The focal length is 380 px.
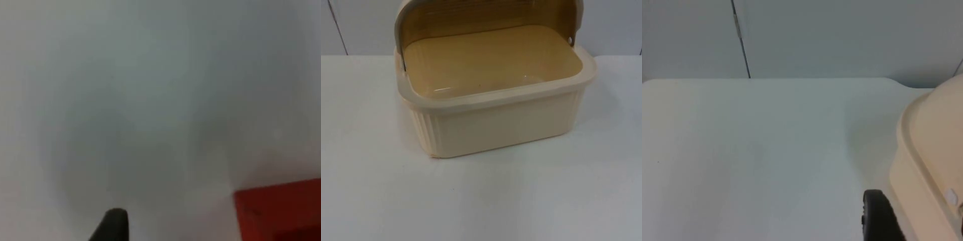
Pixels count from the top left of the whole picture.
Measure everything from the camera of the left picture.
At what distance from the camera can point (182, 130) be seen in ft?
0.530

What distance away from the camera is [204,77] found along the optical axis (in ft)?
0.530

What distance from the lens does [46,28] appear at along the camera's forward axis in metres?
0.160

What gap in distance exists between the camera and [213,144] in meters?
0.162

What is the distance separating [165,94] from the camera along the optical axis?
0.161 m

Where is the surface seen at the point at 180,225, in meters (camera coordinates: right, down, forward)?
(0.008, 0.045, 0.162)

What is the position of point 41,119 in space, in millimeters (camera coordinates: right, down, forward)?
(-50, 0, 160)

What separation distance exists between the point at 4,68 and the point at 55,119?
3.0 centimetres

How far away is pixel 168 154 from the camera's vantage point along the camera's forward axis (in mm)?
161

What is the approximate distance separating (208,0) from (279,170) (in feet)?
0.252

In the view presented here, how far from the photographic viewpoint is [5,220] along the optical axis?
16.0 cm

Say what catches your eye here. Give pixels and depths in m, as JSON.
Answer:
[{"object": "red block", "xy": [294, 225], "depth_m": 0.118}]

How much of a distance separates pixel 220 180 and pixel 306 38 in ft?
0.224

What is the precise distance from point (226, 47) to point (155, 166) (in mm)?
58

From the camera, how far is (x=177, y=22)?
161mm
